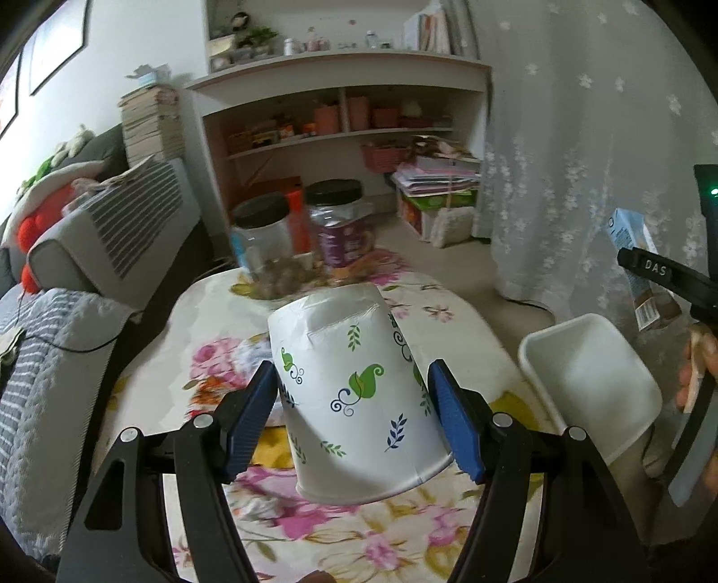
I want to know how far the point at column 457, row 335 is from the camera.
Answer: 35.7 cm.
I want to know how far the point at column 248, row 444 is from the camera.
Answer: 7.6 cm.
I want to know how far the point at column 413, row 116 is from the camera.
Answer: 93.3 cm.
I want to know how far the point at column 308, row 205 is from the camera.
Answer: 40.3 cm.
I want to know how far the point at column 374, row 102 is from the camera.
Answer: 96.9 cm.
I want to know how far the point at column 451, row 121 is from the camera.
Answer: 97.7 cm.
